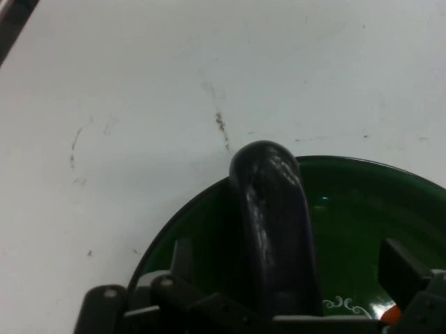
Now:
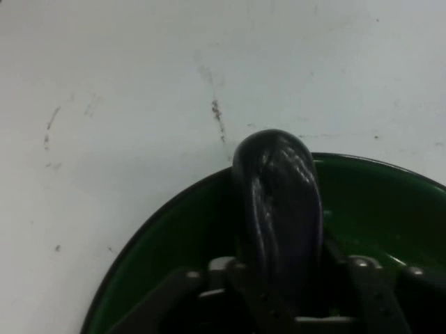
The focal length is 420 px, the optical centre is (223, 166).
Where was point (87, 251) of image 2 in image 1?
[115, 254]
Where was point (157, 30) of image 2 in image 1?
[163, 51]
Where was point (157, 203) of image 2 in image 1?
[173, 208]
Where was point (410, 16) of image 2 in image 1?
[394, 19]
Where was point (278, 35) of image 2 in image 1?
[272, 47]
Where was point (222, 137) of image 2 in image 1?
[227, 145]
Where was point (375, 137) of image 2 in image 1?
[365, 136]
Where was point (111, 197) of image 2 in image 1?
[132, 206]
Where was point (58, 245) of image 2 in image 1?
[90, 251]
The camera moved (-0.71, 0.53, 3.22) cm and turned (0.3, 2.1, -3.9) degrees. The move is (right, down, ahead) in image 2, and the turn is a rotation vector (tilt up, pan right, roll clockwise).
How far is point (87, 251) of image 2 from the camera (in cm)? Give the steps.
Match in image 1: (115, 254)
Lens distortion: small
Corrected for the turn = (115, 254) rotated by (-0.3, -2.1, 3.9) degrees = (92, 249)
Shift in x = 92 - 87 = 5 px, too small to triangulate
Estimated depth ≈ 23.7 cm
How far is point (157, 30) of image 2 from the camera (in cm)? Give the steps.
Match in image 1: (163, 51)
Lens distortion: small
Corrected for the turn = (163, 51) rotated by (-0.3, -2.1, 3.9) degrees = (155, 48)
Shift in y = 48 - 30 = 18 px
Pixels from centre = 48 - 166 = -118 px
Depth = (focal length · move down - pixels from centre · move ahead) / shift = (420 · 0.53 - (-118) · 3.22) / 18 = (222.6 - (-379.96)) / 18 = 602.56 / 18 = 33.5 cm
